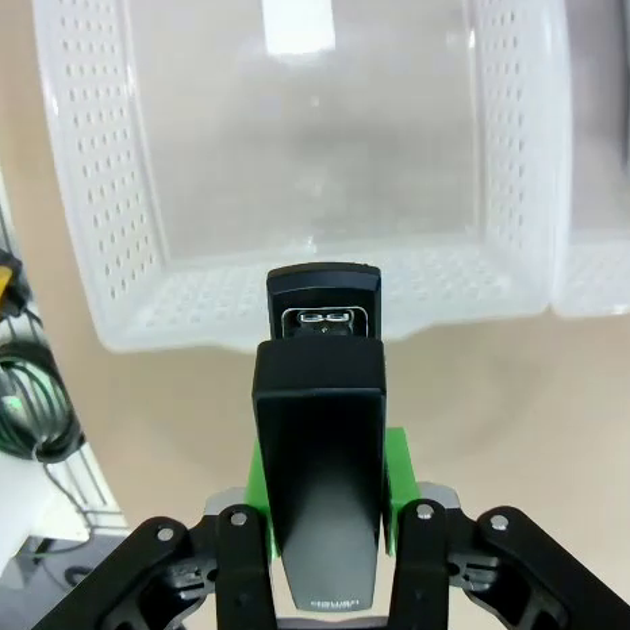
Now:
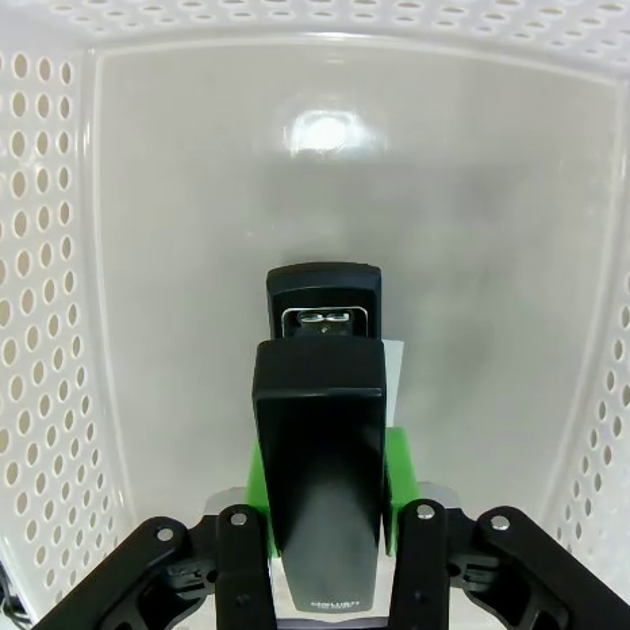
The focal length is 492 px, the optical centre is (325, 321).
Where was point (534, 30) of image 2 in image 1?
out of view
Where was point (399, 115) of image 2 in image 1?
out of view
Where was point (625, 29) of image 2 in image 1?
out of view
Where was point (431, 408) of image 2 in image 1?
[360, 10]
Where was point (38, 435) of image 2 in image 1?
[86, 42]
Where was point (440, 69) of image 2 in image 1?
out of view
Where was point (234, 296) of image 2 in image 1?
out of view
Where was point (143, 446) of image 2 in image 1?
[157, 91]
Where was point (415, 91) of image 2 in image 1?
out of view
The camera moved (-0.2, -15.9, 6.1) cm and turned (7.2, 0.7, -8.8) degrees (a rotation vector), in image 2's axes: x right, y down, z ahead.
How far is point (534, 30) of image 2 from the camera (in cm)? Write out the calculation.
In image 1: out of view, so can't triangulate
Depth by eye: about 11.4 cm
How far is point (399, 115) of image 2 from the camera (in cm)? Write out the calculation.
In image 1: out of view, so can't triangulate
Depth by eye: about 14.3 cm
